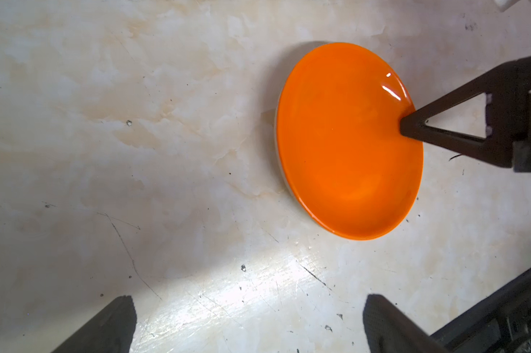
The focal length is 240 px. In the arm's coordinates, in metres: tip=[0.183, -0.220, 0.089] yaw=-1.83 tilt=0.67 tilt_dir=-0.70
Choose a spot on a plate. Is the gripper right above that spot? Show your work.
Plate: pixel (343, 143)
Where the gripper would land: (205, 267)
Gap right in the picture ≈ 0.120 m
Gap up in the picture ≈ 0.093 m
Picture right, in the arm's axes = (cos(yaw), sin(yaw)) = (cos(-1.83), sin(-1.83)) = (-0.256, -0.967)
Picture up, in the arm's axes = (-sin(yaw), cos(yaw)) = (0.967, -0.256)
Move = gap right * picture right + gap up * picture up = 0.120 * (-0.256, -0.967) + 0.093 * (0.967, -0.256) = (0.059, -0.140) m
Goal = tip + move = (0.183, -0.220) + (0.059, -0.140) = (0.242, -0.360) m
Distance to move = sqrt(0.059^2 + (-0.140)^2) = 0.152 m
Lined up (within 0.02 m)? 0.152 >= 0.02, so no
